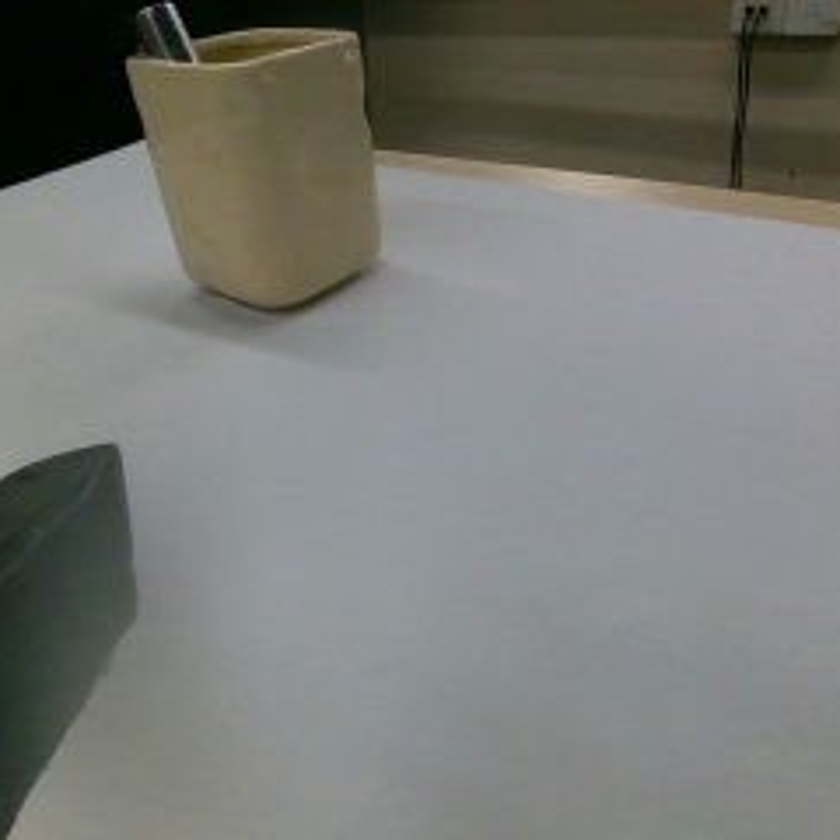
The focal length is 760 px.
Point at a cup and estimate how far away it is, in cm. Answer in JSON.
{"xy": [253, 113], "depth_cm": 29.9}
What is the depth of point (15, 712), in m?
0.07
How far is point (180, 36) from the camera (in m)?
0.32
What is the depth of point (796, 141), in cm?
132.9
